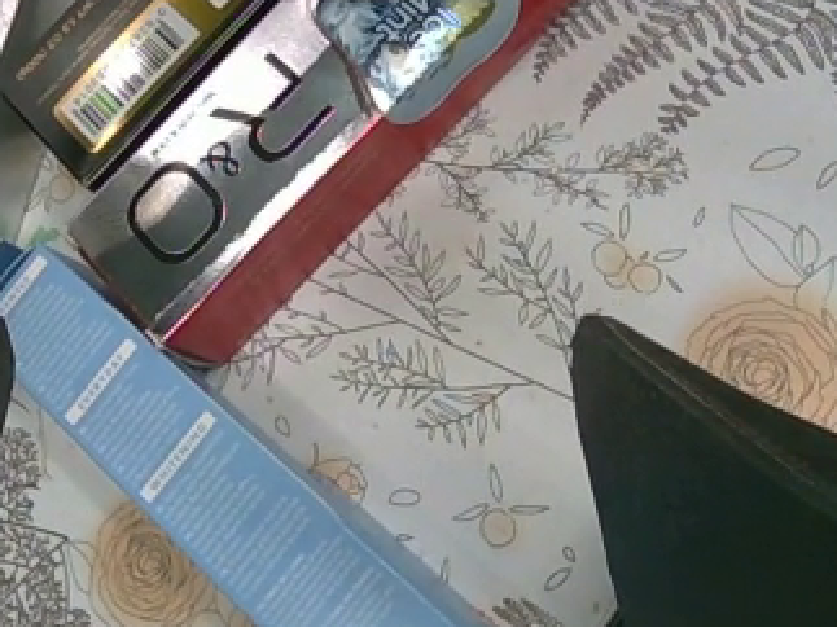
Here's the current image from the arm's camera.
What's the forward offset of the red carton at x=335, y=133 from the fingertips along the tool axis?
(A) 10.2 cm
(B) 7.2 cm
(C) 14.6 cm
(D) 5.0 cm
(A)

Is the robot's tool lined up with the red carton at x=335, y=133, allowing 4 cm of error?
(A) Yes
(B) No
(B)

